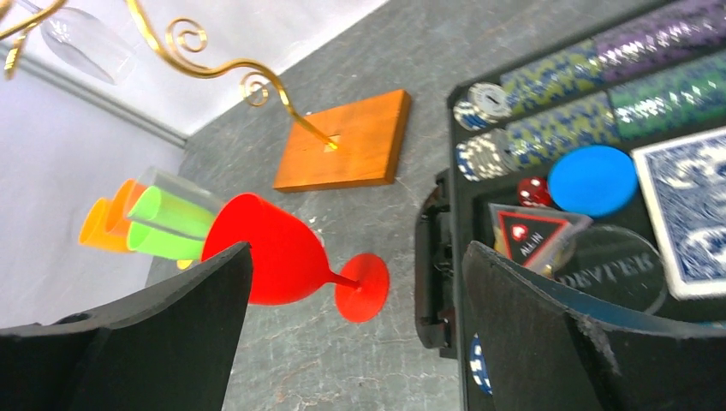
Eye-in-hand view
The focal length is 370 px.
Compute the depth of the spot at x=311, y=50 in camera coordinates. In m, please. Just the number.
0.691

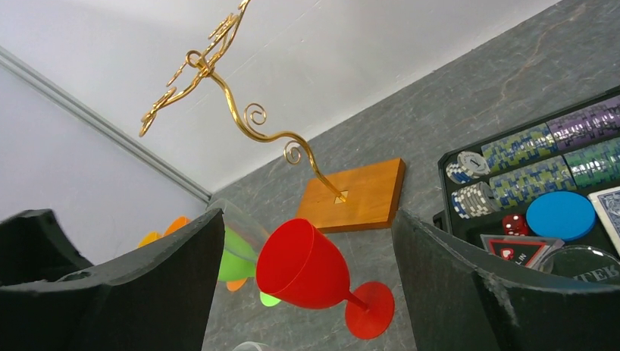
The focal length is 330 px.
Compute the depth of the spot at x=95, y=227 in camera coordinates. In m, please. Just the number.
0.823

